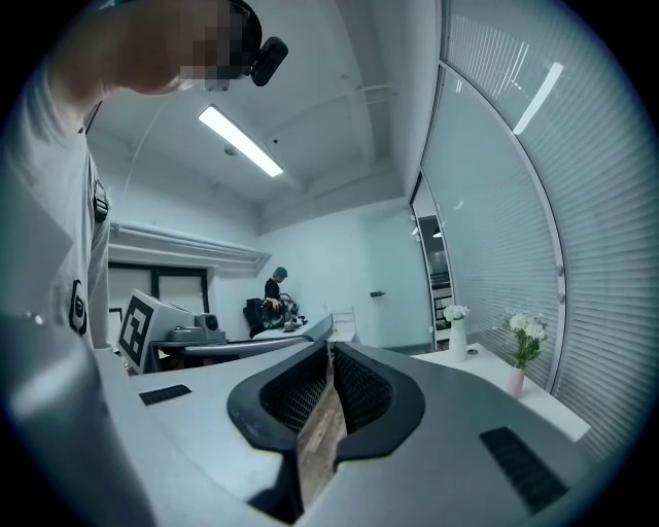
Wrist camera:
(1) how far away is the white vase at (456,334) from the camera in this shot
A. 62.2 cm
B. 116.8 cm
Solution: A.
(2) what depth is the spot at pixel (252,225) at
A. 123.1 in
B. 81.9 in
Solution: A.
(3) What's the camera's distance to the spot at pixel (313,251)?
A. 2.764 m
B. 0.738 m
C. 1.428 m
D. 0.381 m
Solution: A.
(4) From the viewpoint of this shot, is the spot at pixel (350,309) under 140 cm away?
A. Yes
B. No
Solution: B.
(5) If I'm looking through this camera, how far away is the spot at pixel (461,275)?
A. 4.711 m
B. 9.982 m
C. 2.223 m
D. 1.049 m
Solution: D.
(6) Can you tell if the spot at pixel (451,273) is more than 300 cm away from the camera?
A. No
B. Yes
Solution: A.
